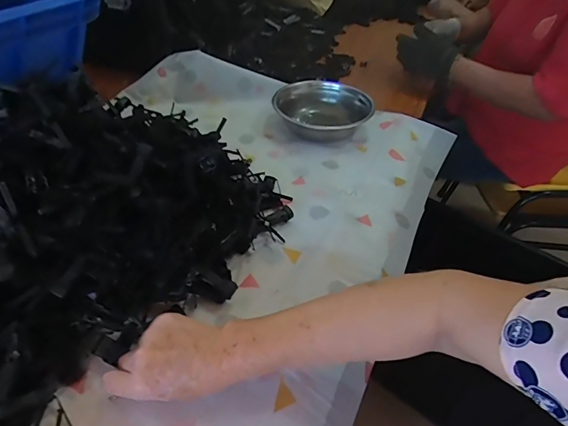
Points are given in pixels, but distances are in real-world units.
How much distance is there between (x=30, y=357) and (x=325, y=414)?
300mm

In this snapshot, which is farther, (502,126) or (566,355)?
(502,126)

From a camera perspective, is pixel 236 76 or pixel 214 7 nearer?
pixel 236 76

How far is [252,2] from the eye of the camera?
3.605 ft

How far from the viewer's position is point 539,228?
1.046 m

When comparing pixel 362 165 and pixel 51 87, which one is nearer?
pixel 51 87

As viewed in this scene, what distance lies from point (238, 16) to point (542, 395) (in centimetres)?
103.4

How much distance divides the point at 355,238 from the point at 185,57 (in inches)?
22.05

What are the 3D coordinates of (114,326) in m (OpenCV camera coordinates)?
(-0.185, 0.124, 0.426)

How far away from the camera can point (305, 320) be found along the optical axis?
14.47 inches

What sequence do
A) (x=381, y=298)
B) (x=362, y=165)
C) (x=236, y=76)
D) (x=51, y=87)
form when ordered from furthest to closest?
(x=236, y=76)
(x=362, y=165)
(x=51, y=87)
(x=381, y=298)

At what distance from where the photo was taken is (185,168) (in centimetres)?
52.9

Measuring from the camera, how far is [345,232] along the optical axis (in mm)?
588

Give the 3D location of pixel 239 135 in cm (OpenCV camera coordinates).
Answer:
(-8.9, -15.6, 77.9)

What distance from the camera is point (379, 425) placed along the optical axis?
0.915m

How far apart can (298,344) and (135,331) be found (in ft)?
0.660

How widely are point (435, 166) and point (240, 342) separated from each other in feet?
1.854

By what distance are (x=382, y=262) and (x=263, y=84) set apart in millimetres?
509

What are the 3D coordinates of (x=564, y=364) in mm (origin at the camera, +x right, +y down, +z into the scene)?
(181, 97, 250)

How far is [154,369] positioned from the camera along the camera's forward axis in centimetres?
36.4

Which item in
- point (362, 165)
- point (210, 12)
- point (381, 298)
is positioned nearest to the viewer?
point (381, 298)

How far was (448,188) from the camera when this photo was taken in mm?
1458

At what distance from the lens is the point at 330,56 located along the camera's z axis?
1.114 metres
